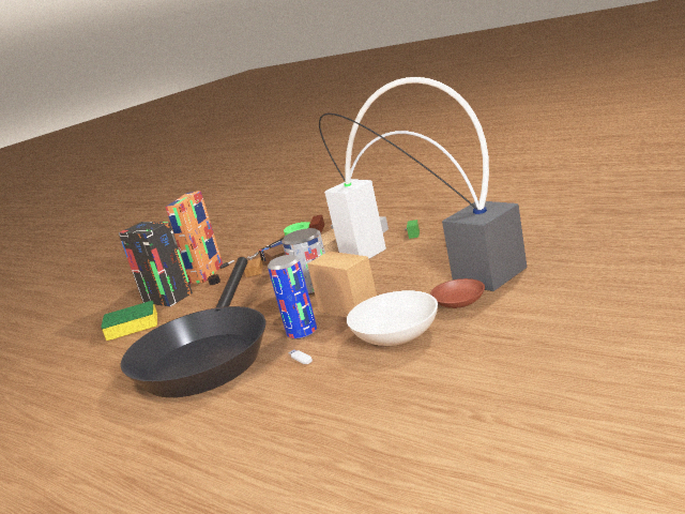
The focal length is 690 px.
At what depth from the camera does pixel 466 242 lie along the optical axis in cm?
115.2

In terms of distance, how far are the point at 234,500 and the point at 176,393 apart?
0.287 meters

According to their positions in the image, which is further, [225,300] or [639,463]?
[225,300]

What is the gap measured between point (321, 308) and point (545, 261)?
402 millimetres

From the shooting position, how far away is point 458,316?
1099mm

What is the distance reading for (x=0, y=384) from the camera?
124.1 centimetres

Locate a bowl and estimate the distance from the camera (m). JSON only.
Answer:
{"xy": [458, 292], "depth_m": 1.167}

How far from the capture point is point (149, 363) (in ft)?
3.822

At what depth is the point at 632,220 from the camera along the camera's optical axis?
4.286ft

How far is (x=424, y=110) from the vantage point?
111.84 inches

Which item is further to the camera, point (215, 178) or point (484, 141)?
point (215, 178)

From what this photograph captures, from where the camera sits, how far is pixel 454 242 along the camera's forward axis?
3.844 feet

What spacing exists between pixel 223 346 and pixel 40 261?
103.4 centimetres

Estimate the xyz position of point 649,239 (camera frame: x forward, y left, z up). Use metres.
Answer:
(1.210, -0.535, 0.031)

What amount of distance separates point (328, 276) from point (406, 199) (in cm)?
62.9

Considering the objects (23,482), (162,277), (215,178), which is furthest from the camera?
(215,178)

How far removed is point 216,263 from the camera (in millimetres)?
1558

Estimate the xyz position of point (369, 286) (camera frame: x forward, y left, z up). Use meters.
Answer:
(1.175, -0.046, -0.050)

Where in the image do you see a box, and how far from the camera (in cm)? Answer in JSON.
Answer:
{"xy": [341, 282], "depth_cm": 115.2}
